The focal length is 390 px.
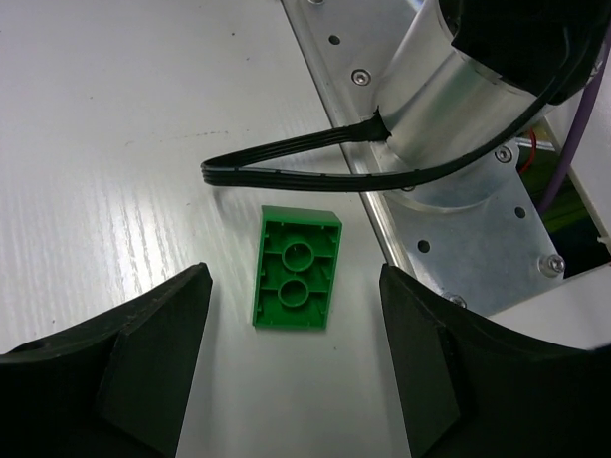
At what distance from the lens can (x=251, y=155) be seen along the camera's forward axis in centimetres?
17.4

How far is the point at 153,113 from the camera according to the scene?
7.38 inches

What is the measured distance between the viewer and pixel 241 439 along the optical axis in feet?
0.505

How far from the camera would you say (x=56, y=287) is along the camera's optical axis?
158 mm

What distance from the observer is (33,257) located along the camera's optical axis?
159mm

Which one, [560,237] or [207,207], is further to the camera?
[560,237]

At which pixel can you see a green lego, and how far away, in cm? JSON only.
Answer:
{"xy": [296, 269], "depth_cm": 15.9}

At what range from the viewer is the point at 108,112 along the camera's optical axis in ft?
0.602

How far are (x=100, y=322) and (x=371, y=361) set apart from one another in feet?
0.384

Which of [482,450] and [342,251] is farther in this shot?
[342,251]

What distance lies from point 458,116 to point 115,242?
148 millimetres

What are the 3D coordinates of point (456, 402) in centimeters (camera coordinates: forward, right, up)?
(7.6, 3.0, -3.4)

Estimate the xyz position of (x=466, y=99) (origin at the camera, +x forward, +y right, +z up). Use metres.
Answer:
(0.137, 0.057, 0.046)

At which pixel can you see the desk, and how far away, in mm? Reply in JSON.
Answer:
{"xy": [109, 138], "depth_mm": 180}

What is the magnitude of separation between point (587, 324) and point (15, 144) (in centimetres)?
28.2

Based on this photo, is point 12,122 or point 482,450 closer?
point 482,450

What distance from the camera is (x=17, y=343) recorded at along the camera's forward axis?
5.89 inches

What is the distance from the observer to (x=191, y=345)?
0.131 metres

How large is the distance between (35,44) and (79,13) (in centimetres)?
2.7
